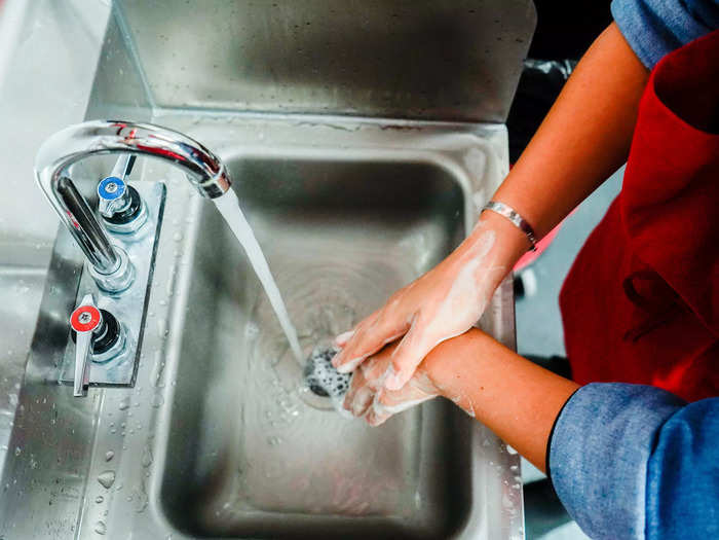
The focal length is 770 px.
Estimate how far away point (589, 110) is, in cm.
60.5
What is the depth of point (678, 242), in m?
0.535
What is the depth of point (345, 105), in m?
0.761
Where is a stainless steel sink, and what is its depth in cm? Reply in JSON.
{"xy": [259, 379], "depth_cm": 76.8}
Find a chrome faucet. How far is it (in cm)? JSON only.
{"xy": [115, 238], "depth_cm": 58.5}
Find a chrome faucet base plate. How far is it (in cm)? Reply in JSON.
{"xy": [126, 298], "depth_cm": 57.7}
